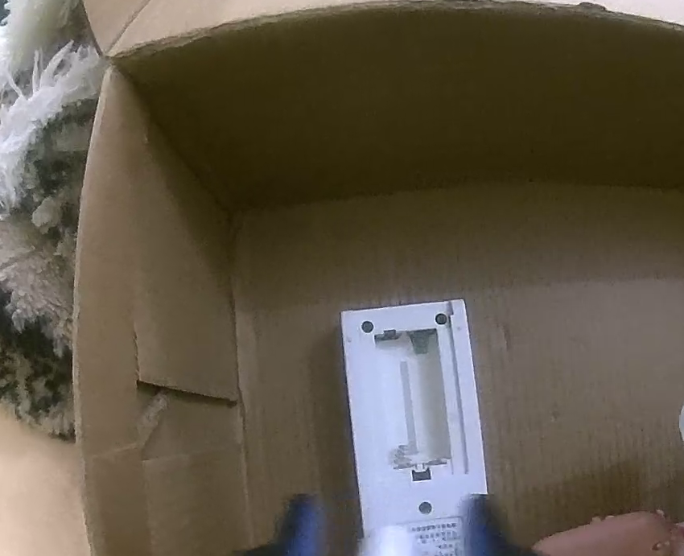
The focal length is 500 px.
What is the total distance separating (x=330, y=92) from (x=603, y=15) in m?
0.08

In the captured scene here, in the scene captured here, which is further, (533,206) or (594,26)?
(533,206)

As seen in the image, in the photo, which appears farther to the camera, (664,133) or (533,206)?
(533,206)

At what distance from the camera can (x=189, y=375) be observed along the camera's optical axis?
0.14m

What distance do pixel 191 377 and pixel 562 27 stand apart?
144mm

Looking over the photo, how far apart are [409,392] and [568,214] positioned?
4.05 inches

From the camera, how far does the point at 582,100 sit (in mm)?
138

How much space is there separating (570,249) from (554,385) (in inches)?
2.24

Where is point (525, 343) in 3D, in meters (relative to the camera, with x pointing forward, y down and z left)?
(0.179, 0.024, -0.070)

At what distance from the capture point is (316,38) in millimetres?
115

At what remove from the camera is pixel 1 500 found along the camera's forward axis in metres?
0.19

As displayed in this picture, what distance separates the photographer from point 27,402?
0.20 meters

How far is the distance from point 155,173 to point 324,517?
130 millimetres

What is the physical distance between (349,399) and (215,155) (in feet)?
0.31

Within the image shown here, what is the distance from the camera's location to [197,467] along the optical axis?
13.6 cm

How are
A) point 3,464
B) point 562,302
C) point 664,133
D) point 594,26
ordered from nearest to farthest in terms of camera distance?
point 594,26
point 664,133
point 562,302
point 3,464

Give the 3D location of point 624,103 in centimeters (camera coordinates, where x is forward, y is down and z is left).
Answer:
(13.7, -6.2, -8.9)

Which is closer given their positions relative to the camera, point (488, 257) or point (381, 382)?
point (381, 382)

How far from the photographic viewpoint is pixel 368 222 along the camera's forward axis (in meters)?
0.20

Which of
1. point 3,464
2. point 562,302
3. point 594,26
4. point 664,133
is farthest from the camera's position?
point 3,464

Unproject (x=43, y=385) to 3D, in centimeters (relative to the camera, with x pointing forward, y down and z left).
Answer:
(19.9, 4.3, 14.1)

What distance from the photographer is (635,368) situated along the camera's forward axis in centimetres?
17.1

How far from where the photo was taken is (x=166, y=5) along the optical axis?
0.13m
